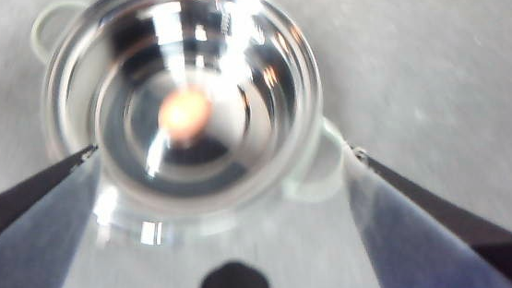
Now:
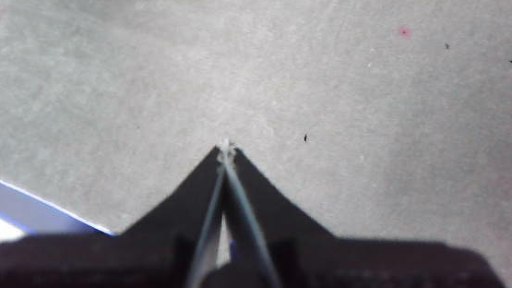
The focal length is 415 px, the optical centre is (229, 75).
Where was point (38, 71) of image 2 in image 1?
hidden
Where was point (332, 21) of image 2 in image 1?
out of view
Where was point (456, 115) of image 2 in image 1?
out of view
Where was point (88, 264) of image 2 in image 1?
on the gripper
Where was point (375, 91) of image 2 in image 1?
out of view
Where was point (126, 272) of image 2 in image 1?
on the gripper
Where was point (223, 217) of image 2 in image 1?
on the gripper
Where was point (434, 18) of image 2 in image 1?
out of view
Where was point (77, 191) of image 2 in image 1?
out of view
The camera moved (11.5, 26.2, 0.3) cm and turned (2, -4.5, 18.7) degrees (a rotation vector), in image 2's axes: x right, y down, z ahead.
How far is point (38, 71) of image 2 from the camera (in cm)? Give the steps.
Same point in image 1: hidden, so can't triangulate
Estimated depth ≈ 41.2 cm
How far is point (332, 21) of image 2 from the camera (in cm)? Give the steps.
Same point in image 1: out of view, so can't triangulate
Estimated depth ≈ 38.8 cm
